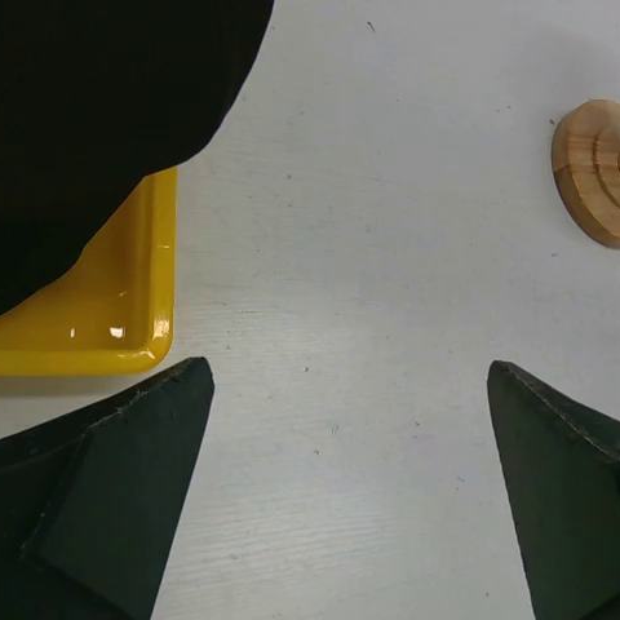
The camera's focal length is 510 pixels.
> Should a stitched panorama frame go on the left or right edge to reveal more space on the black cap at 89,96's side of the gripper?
Left.
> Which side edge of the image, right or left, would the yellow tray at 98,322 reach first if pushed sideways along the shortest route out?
Left.
